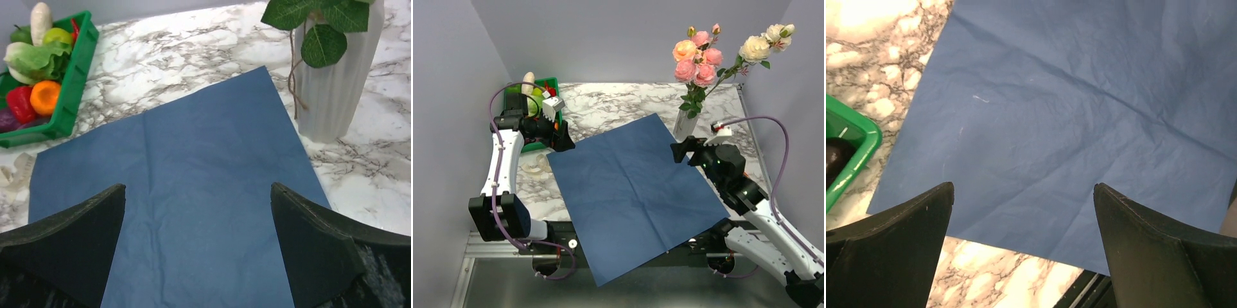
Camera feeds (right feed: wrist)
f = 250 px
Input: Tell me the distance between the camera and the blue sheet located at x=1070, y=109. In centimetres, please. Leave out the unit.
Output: 37.3
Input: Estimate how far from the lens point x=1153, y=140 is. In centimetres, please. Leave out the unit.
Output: 42.0
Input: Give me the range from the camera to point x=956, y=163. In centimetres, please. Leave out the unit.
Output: 32.6
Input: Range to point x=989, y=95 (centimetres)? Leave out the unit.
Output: 33.8
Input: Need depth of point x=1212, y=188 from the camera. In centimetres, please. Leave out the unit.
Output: 45.7
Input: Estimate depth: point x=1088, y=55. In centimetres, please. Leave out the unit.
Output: 38.2
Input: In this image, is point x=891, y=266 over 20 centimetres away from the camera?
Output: nope
